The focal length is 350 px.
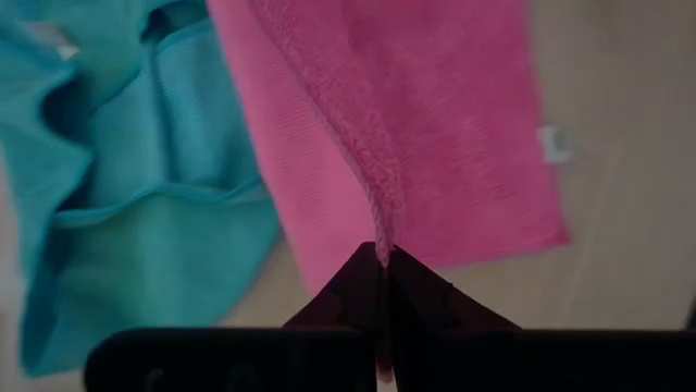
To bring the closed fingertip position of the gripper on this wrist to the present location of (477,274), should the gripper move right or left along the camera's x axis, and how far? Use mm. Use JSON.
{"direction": "right", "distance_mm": 64}

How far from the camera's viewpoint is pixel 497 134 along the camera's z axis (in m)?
0.193

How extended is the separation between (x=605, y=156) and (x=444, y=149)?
8.7 centimetres

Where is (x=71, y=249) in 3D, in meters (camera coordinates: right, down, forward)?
(-0.180, 0.033, 0.225)

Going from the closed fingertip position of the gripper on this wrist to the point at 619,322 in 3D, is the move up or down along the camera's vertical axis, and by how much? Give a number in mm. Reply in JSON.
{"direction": "down", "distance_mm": 50}

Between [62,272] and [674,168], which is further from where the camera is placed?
[62,272]

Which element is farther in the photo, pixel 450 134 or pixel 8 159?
pixel 8 159

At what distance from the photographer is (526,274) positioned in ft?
0.660

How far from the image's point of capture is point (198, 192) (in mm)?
203

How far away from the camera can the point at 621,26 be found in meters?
0.184

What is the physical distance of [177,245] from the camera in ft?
0.694

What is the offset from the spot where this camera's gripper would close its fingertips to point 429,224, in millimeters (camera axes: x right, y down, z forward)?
(34, -5, 89)

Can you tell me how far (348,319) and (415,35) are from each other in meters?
0.176

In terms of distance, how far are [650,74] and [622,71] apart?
0.045 ft

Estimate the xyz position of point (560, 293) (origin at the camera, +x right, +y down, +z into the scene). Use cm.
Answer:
(12.0, 5.4, 19.9)

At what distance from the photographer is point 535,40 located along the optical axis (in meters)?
0.191

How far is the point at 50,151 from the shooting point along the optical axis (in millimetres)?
219

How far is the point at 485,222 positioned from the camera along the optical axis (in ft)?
0.649

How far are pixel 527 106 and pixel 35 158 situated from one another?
30.2 cm

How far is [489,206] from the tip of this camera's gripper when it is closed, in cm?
11.1

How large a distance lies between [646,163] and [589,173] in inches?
1.12

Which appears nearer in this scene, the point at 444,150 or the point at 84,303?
the point at 444,150

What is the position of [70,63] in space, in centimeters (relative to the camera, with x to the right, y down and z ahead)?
(-17.7, -8.5, 21.9)

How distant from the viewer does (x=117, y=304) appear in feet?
0.756

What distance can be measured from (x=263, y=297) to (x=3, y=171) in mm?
213
